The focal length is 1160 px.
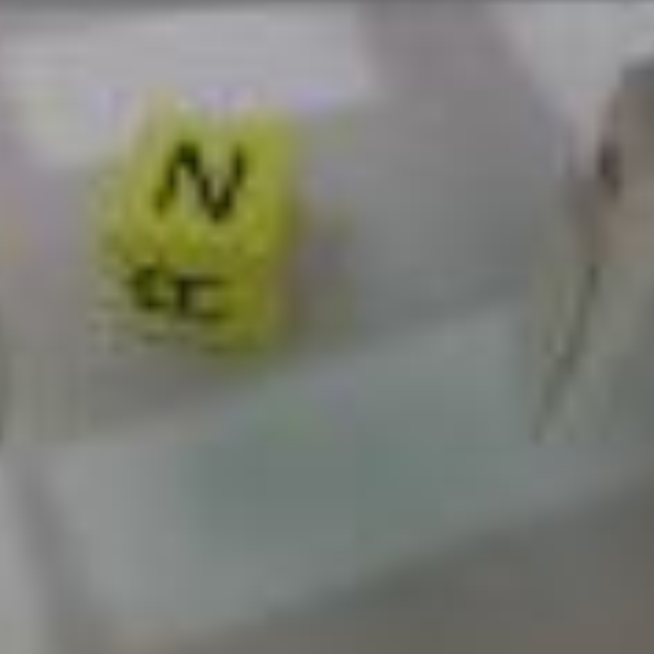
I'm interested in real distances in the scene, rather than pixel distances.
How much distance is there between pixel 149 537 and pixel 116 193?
71mm

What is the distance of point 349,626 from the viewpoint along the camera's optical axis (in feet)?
0.715

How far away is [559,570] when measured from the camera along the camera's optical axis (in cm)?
22.5

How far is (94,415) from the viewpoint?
0.809ft

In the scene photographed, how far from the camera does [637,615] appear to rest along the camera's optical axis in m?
0.220

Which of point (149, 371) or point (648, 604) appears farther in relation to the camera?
point (149, 371)

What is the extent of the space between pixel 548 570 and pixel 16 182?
0.518ft

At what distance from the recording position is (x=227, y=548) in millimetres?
228

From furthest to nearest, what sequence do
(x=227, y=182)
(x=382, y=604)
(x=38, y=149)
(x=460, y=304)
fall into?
(x=38, y=149)
(x=460, y=304)
(x=227, y=182)
(x=382, y=604)

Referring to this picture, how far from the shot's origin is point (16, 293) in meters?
0.267

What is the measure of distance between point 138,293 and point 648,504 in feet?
0.373

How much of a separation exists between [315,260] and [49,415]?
0.235 ft

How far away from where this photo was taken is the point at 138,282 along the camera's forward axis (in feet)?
0.805

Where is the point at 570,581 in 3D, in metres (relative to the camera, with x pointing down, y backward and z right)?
(0.049, -0.224, 0.047)

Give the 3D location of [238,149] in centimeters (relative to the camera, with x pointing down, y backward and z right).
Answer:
(-3.7, -24.7, -1.9)

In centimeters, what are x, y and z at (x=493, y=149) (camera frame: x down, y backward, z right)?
(-4.5, -29.7, 4.2)

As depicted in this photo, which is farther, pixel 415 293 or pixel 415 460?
pixel 415 293

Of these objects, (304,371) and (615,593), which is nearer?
(615,593)

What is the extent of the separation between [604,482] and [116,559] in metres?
0.099

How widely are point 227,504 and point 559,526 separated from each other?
66mm

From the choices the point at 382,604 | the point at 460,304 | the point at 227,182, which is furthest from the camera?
the point at 460,304

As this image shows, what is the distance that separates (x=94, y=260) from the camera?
273 millimetres

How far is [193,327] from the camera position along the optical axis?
0.253m
